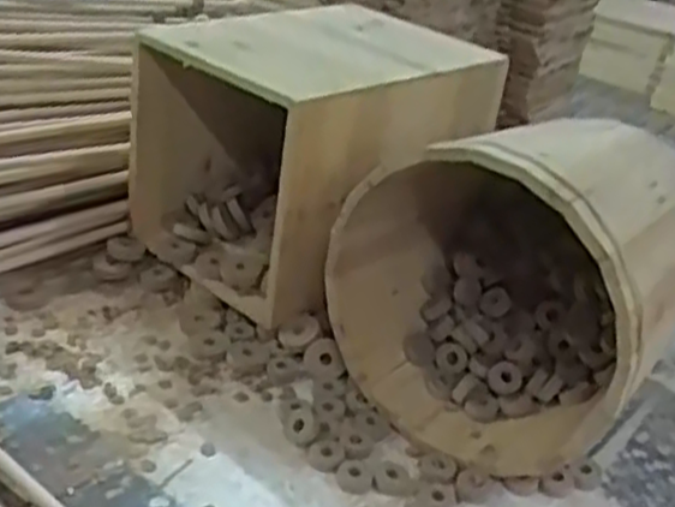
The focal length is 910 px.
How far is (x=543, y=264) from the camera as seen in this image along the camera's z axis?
0.731 metres

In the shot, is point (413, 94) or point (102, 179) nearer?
point (413, 94)

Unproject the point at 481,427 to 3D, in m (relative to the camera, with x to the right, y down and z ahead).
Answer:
(0.107, 0.129, 0.679)

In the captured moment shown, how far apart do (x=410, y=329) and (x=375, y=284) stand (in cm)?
5.0

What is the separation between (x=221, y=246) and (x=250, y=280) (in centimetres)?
5.8

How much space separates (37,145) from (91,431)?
0.273 metres

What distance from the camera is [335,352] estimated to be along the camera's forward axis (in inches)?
28.30

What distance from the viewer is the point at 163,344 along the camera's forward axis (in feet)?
2.442

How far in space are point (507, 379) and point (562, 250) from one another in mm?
113

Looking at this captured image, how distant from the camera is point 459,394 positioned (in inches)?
27.39

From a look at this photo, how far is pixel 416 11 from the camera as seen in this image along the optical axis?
1.468 m

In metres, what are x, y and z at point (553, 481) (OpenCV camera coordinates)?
(0.150, 0.159, 0.638)

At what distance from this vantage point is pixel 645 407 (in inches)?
28.85

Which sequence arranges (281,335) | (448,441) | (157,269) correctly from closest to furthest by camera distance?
1. (448,441)
2. (281,335)
3. (157,269)

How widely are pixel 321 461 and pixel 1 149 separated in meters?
0.383

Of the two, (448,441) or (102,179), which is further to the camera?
(102,179)

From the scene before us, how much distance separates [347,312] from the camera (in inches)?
27.20

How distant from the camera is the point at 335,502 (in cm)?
60.9

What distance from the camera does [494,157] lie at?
21.90 inches

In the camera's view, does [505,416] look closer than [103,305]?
Yes

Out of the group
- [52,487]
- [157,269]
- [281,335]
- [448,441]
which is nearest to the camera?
[52,487]

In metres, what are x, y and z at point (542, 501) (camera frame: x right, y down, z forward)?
(0.141, 0.171, 0.631)

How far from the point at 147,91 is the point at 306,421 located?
304 millimetres
